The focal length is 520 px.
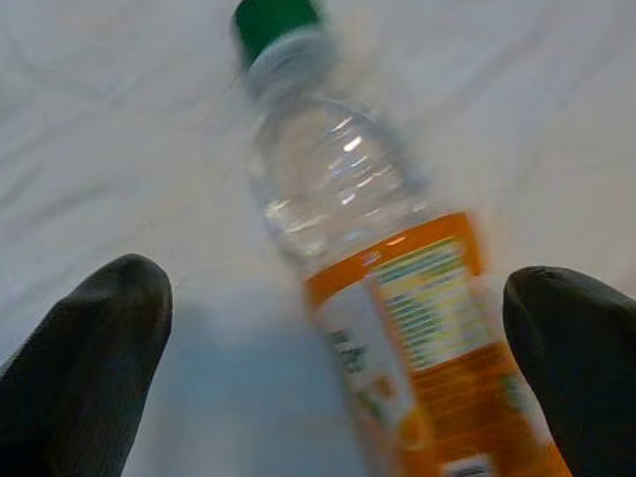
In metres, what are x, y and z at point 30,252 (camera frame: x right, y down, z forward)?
(-0.101, 0.005, 0.178)

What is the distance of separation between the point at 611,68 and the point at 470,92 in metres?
0.059

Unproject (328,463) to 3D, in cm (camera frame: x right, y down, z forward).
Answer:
(0.3, 7.2, 16.6)

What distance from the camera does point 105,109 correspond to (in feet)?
0.615

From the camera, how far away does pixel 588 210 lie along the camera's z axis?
190mm

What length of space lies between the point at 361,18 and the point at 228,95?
0.060m

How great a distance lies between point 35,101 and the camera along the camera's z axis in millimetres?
187

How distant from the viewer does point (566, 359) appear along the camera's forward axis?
0.083 metres

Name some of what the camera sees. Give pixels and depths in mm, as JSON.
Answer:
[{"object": "bottle", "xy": [378, 255], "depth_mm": 141}]

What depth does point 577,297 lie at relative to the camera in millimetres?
83

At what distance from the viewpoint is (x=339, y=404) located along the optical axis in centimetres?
17.0

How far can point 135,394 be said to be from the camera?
0.083 m

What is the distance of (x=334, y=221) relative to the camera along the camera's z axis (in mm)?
179

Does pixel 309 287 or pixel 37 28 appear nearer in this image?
pixel 309 287

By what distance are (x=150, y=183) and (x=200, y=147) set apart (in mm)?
22

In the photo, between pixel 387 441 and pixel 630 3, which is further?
pixel 630 3

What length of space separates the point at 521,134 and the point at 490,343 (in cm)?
9.4

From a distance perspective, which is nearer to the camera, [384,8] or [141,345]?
[141,345]
